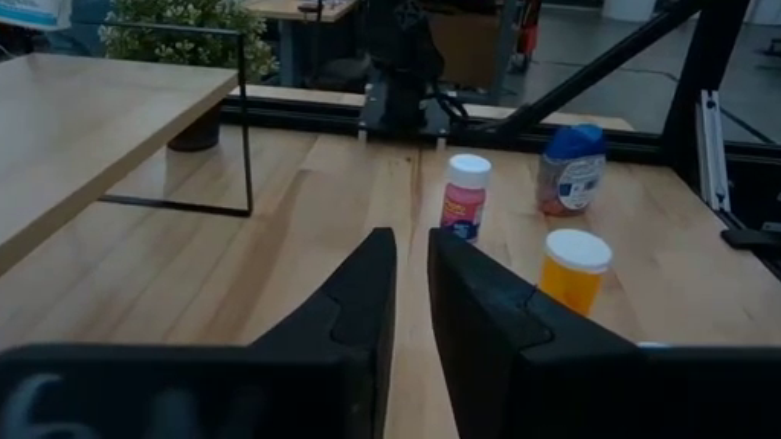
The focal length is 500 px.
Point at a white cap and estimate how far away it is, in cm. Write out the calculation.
Pixel: (578, 250)
Edge pixels: (547, 242), (610, 258)
Span in pixels = √((610 - 547)² + (258 - 242)²) = 65 px
Actual span ≈ 4.4 cm
Depth = focal length · actual span / span in pixels = 500 · 4.4 / 65 = 33.8 cm
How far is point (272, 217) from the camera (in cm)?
49.2
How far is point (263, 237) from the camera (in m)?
0.461
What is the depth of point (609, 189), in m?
0.587
